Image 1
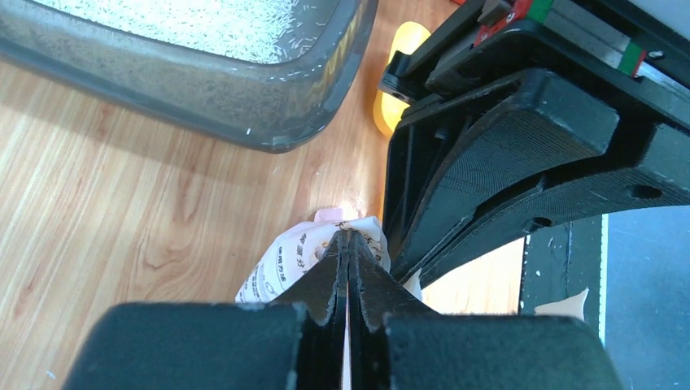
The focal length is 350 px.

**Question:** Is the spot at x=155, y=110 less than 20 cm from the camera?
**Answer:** nope

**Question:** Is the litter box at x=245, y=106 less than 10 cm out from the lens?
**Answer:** nope

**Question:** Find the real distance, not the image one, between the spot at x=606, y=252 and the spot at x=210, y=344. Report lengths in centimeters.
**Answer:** 54.1 cm

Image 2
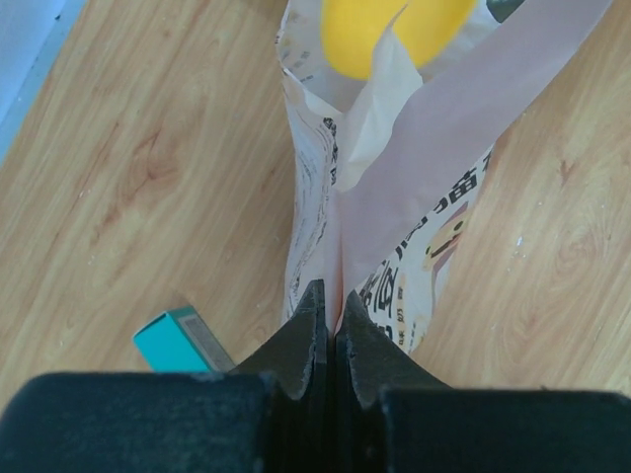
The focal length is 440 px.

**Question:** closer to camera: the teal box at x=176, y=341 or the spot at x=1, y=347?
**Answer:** the teal box at x=176, y=341

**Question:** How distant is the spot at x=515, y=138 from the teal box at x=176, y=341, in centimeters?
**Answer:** 34.6 cm

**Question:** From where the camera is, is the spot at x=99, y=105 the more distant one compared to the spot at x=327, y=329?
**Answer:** yep

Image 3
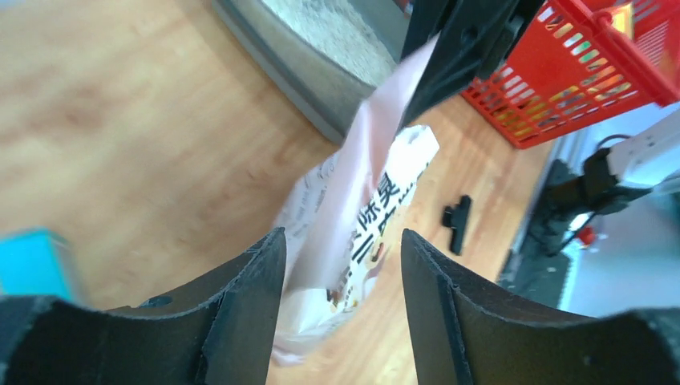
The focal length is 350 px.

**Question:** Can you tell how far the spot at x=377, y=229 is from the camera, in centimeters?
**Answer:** 25.9 cm

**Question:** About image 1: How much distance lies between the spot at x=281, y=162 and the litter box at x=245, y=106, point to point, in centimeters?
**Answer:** 10.0 cm

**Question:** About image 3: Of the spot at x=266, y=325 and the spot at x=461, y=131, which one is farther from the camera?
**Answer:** the spot at x=461, y=131

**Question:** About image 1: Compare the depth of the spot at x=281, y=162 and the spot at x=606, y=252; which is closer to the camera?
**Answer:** the spot at x=281, y=162

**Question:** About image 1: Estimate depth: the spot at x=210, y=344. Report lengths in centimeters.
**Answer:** 3.2 cm

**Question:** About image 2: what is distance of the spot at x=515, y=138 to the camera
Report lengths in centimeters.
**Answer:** 38.8 cm

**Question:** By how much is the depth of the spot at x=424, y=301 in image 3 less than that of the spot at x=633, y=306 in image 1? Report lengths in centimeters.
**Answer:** 33.9 cm

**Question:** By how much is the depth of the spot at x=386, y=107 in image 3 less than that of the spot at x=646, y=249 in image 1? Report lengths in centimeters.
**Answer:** 29.5 cm

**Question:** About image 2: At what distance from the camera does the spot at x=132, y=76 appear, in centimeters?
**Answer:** 44.7 cm

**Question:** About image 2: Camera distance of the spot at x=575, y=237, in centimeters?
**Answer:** 37.4 cm

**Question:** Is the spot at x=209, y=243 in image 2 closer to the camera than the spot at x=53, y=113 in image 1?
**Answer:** nope

